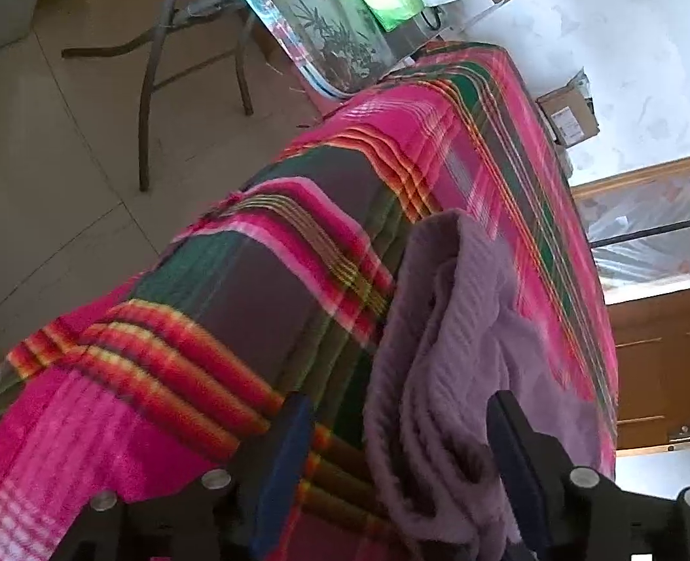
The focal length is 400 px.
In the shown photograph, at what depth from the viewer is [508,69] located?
0.469 m

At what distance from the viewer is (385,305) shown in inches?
6.82

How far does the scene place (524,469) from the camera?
0.075 metres

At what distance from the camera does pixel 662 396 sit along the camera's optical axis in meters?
1.164

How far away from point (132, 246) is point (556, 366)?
762 millimetres

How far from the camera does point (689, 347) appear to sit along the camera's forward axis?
127.3 centimetres

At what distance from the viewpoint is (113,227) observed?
70.7cm

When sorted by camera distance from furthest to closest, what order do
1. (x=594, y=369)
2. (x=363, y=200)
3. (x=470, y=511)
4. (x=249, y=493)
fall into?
(x=594, y=369), (x=363, y=200), (x=470, y=511), (x=249, y=493)

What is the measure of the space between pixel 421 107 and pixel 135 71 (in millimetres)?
855

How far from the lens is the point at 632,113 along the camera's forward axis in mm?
1115

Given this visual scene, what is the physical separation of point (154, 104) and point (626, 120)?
1.531 m

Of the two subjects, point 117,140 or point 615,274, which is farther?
point 615,274

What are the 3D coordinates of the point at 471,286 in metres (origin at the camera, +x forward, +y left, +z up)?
(0.152, -0.049, -0.002)

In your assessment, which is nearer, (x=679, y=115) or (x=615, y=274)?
(x=679, y=115)

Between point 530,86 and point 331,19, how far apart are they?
3.864 feet

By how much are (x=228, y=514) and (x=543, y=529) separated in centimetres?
6.5

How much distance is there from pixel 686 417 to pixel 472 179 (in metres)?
1.463

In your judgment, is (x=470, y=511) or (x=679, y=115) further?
(x=679, y=115)

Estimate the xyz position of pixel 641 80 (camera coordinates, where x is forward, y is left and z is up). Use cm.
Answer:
(102.5, -103.5, 74.7)

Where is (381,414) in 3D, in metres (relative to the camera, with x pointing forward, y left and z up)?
(0.136, -0.012, -0.047)

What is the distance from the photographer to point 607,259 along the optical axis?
70.68 inches

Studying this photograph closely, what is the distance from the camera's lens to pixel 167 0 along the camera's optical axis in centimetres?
50.0

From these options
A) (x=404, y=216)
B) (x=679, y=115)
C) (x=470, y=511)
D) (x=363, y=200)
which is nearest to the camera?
(x=470, y=511)
